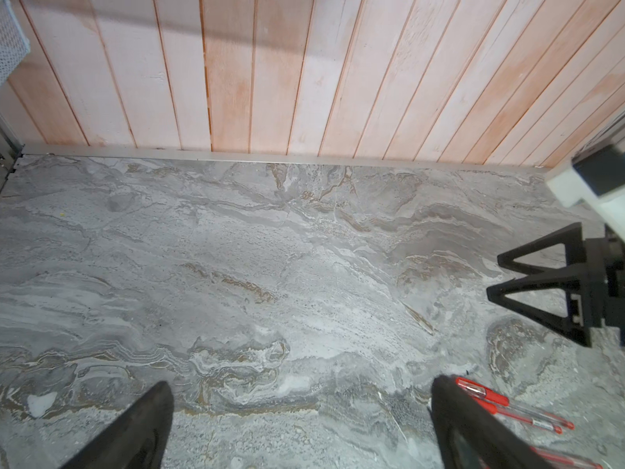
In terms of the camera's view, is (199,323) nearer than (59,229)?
Yes

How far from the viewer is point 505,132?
0.580m

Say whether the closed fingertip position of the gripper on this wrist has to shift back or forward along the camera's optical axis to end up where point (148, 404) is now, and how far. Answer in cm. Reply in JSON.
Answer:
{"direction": "back", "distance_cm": 1.7}

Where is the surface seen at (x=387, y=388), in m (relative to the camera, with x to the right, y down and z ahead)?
(0.083, 0.161, 0.295)

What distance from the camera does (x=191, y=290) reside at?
301 millimetres

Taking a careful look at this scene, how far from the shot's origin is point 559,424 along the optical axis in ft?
1.051

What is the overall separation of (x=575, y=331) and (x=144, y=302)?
0.407 metres

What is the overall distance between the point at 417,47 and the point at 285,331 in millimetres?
431

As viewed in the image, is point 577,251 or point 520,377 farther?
point 520,377

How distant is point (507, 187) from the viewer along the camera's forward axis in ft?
1.878

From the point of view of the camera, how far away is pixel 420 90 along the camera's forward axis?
46.4 centimetres

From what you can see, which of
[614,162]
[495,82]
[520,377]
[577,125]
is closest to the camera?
[614,162]

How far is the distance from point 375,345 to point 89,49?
49.1cm

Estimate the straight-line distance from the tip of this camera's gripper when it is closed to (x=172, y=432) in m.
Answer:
0.216

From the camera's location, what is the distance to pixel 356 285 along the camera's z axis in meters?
0.357

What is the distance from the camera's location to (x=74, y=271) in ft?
0.926

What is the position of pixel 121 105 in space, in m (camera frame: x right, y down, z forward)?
(-0.277, -0.174, 0.373)

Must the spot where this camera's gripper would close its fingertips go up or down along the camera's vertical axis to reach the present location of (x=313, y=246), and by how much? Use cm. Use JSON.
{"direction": "up", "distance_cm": 3.6}

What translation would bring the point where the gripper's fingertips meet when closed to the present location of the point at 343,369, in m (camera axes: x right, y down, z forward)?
(0.037, 0.090, 0.200)

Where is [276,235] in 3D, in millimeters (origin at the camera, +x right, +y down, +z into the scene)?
(-52, 2, 371)

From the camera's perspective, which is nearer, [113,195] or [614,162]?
[614,162]

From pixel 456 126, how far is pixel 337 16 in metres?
0.320

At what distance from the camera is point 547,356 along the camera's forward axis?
1.208ft

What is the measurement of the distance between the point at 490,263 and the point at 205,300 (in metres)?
0.438

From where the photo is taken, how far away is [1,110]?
0.343m

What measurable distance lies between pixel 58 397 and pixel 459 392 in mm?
319

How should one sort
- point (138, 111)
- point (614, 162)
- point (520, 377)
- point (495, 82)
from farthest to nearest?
point (495, 82) → point (138, 111) → point (520, 377) → point (614, 162)
